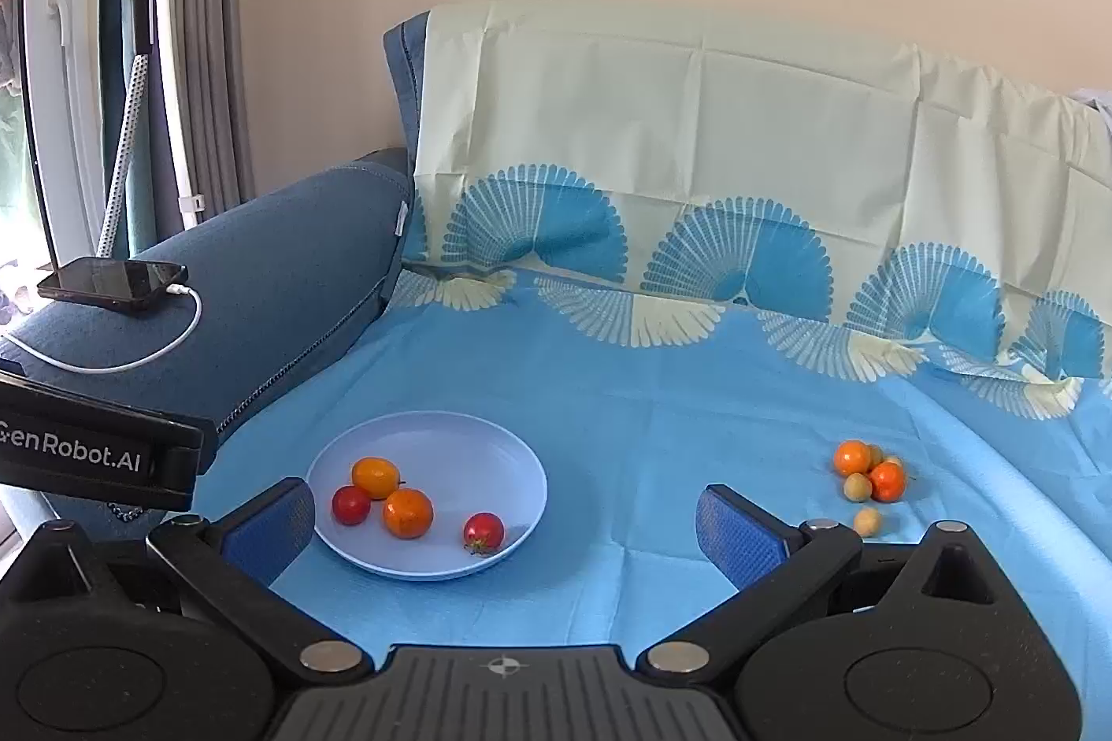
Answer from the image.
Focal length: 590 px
Suppose the phone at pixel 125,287 moved straight down the image without any sideways drift. Would it end up in the left half of the frame?
yes
If someone named the wrong side of the phone for the orange fruit at pixel 409,510 from the camera's view, which side would a correction say: right or left?
right
